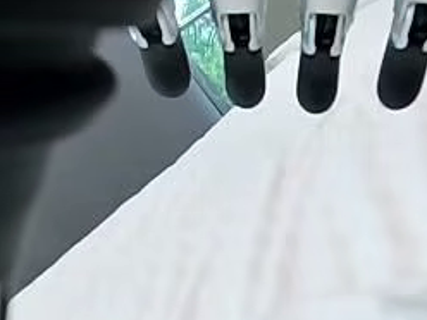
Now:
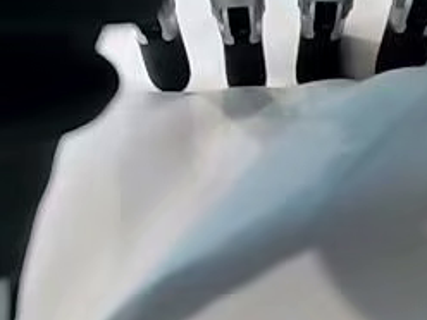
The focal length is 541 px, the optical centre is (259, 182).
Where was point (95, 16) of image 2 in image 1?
on the gripper
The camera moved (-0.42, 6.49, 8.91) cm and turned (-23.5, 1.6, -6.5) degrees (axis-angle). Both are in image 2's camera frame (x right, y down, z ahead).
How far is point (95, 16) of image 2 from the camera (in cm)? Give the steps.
Same point in image 1: it moves with the camera, so can't triangulate
Estimated depth ≈ 6.0 cm
